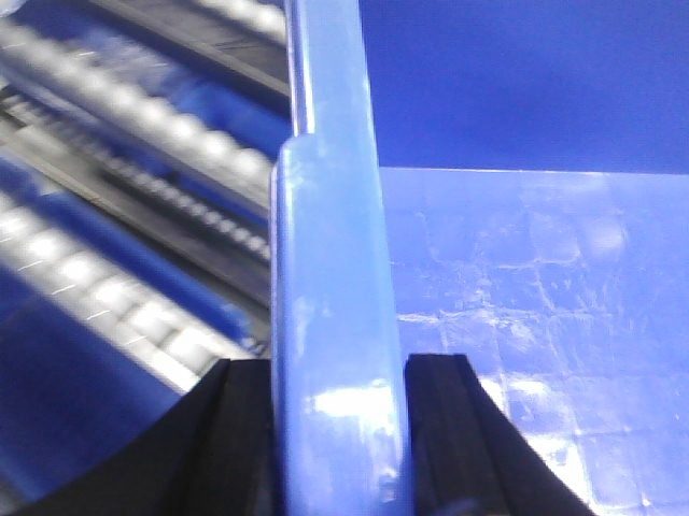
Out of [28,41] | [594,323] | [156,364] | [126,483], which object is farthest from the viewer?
[28,41]

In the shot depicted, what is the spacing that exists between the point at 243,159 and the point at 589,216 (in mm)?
278

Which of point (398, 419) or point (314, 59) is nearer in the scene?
point (398, 419)

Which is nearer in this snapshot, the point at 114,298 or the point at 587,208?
the point at 587,208

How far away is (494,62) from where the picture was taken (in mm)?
246

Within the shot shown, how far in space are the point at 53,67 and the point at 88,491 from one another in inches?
21.31

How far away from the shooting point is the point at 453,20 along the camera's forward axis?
0.229 meters

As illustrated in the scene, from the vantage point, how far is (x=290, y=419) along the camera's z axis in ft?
0.270

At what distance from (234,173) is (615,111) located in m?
0.292

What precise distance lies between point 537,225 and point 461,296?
6.8 cm

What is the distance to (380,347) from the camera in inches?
3.43

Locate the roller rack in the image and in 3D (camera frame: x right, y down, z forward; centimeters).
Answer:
(130, 312), at (-14.4, 5.6, 39.0)

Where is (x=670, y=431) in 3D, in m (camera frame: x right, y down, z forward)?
(0.174, 0.100, 0.272)

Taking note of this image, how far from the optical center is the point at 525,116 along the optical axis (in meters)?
0.282

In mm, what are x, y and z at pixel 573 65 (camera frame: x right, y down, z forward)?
(113, -79, 247)

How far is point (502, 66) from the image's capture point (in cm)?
24.7

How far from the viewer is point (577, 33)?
236mm

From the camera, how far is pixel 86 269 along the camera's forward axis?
414 millimetres
